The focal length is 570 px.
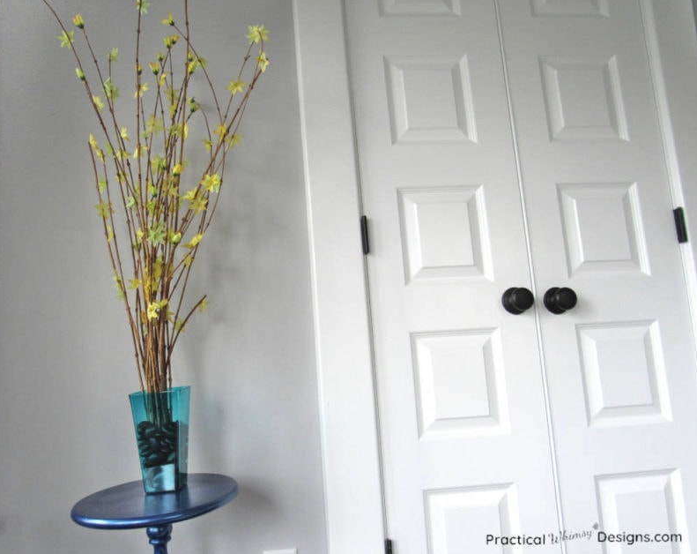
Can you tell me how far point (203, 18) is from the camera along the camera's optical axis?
1457mm

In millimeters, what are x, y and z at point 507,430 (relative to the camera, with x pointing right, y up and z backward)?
(390, -374, -1381)

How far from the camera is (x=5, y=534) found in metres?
1.24

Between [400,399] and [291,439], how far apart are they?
0.91ft

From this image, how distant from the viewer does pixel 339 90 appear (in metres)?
1.44

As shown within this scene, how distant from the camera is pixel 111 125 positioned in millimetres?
1401

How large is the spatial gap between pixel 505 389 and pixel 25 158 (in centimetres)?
130

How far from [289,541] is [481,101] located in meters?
1.20

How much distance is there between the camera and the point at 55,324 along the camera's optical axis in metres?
1.31

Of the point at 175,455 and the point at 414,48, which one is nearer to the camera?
the point at 175,455

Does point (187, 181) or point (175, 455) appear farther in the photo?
point (187, 181)

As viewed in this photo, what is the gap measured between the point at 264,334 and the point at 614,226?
0.96m

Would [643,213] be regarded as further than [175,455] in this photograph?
Yes

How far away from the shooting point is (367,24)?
1513mm

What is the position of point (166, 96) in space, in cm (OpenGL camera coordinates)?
(-45, 44, -139)

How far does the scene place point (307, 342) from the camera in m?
1.37

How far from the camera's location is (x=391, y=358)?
4.53 ft

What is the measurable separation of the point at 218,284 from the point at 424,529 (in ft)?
2.48

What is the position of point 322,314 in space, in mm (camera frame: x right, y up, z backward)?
(-63, -89, -1344)

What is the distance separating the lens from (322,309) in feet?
4.41

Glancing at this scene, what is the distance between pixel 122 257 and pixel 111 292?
0.09 meters
